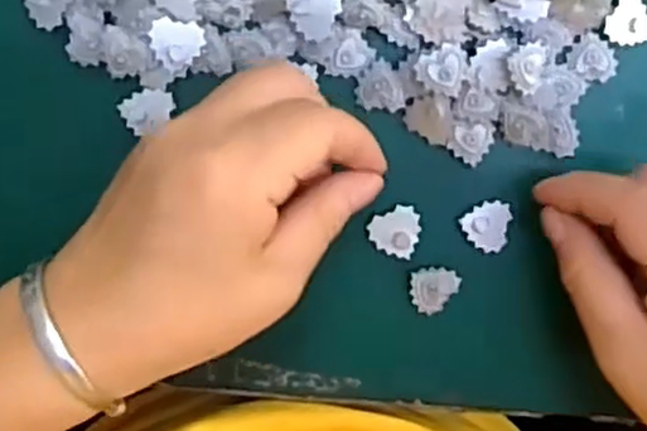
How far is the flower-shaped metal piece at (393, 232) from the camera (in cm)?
33.2
